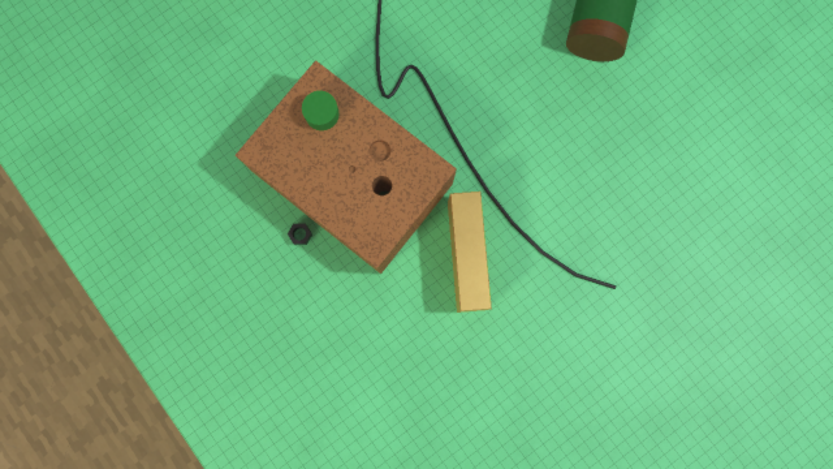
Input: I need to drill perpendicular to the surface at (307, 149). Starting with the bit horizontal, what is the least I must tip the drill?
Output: 90 degrees
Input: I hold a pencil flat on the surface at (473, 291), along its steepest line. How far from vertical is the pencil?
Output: 90 degrees
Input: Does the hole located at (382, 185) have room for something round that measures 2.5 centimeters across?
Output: nope
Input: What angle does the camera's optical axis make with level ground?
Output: 82 degrees
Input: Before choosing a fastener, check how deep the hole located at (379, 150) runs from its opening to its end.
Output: 0.6 centimeters
